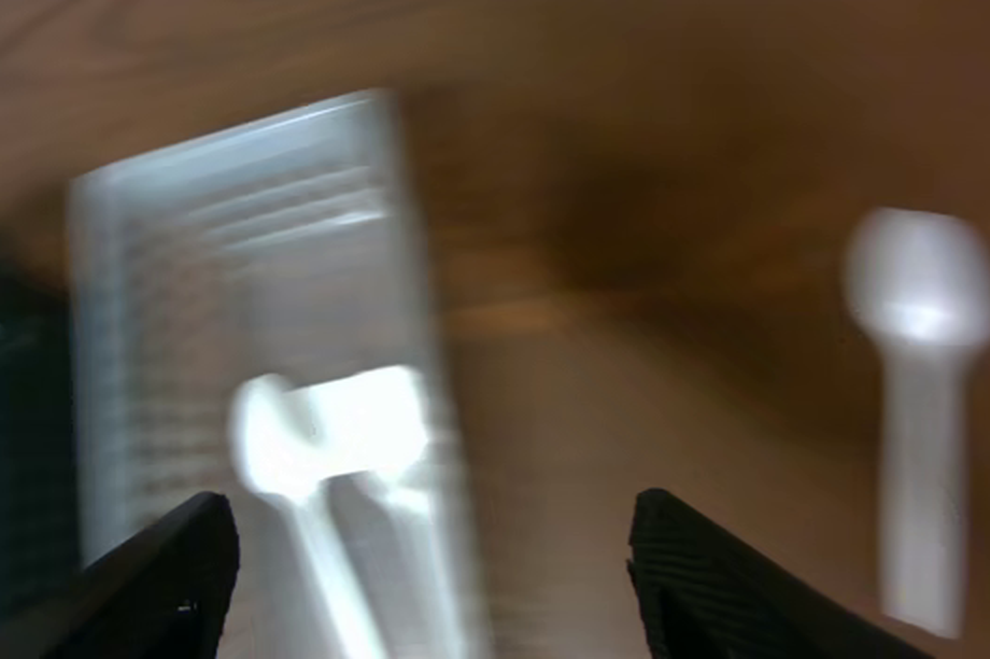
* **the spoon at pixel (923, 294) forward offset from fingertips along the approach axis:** 165 millimeters.
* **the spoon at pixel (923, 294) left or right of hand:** Right.
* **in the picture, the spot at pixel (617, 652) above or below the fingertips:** Below.
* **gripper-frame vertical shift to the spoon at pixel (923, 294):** 24 millimeters down.
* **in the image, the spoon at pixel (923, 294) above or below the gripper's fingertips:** Above.
